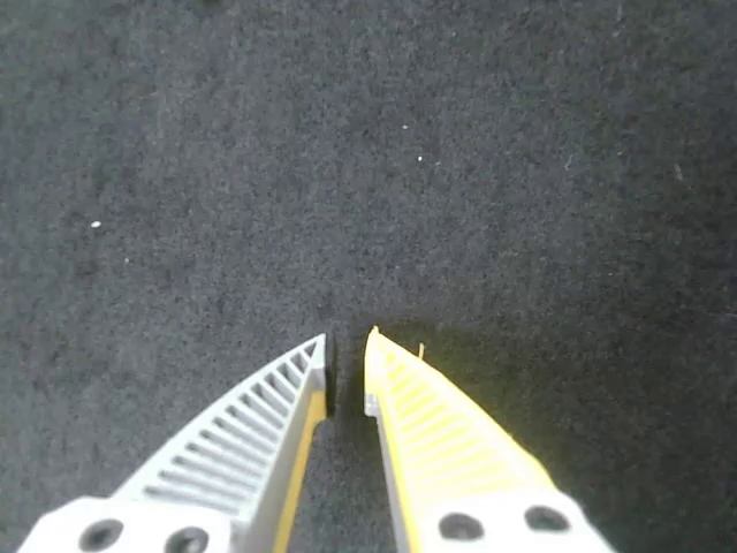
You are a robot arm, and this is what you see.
[INFO] range to the spot at pixel x=411, y=186 (centimetres): 13.7
[INFO] the spot at pixel x=572, y=69 / the spot at pixel x=479, y=290 distance (centimetres): 6.2
[INFO] the spot at pixel x=327, y=38 distance from lens (centimetres): 14.3
[INFO] lens-to-spot at pixel x=479, y=290 distance (centimetres): 13.3
[INFO] the spot at pixel x=230, y=154 z distance from camera (centimetres): 14.4
[INFO] the spot at pixel x=318, y=36 depth estimate (centimetres): 14.3
